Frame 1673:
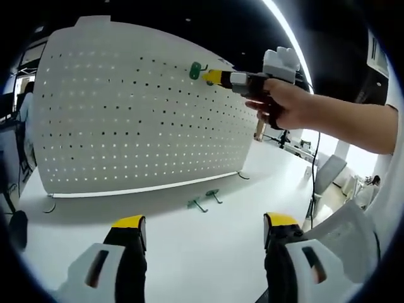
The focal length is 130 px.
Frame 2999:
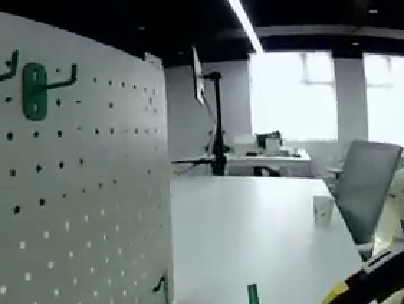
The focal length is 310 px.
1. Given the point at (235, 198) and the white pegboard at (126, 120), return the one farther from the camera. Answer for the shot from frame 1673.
That would be the point at (235, 198).
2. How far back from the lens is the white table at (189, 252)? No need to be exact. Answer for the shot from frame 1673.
Somewhere near 19 cm.
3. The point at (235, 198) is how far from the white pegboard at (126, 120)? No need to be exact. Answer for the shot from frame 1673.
approx 36 cm
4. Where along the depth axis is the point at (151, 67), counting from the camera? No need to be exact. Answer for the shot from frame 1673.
It's roughly 21 cm from the lens.
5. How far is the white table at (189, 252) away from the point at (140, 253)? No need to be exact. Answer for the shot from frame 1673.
Close to 18 cm.
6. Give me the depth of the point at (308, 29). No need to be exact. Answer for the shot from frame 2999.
The point at (308, 29) sits about 472 cm away.
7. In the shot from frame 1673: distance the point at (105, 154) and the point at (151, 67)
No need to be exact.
That's roughly 20 cm.
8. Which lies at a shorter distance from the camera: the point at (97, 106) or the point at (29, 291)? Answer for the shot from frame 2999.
Should be the point at (29, 291).
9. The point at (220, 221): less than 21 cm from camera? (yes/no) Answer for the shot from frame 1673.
No.
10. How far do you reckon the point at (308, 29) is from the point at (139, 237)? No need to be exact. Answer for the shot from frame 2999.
About 527 cm apart.
